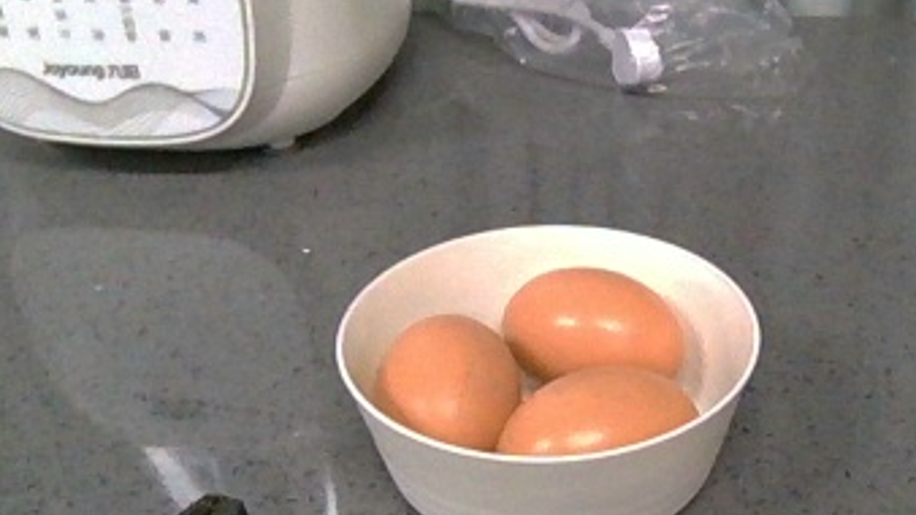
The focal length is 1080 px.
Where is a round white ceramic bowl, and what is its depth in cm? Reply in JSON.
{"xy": [551, 491], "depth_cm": 27.1}
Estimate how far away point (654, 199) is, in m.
0.484
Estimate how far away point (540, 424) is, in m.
0.279
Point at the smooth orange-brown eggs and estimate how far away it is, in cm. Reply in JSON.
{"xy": [592, 321], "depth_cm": 32.4}
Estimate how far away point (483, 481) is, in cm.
27.1
